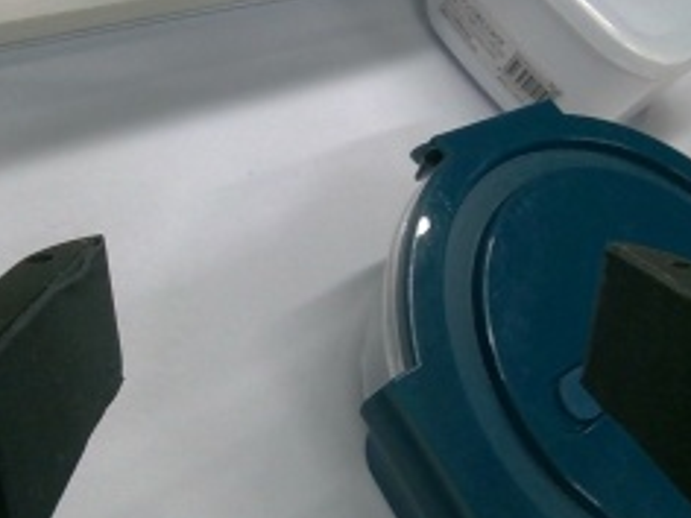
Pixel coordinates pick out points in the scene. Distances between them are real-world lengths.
<question>The spot at (133, 408) to the spot at (601, 98), how far?</question>
<answer>21.0 cm.</answer>
<question>Please compute the straight-line distance between the spot at (338, 513) and the spot at (323, 276).</question>
<answer>8.0 cm.</answer>
<question>Need the closer of the spot at (182, 59) and the spot at (42, 361) to the camera.</question>
<answer>The spot at (42, 361).</answer>
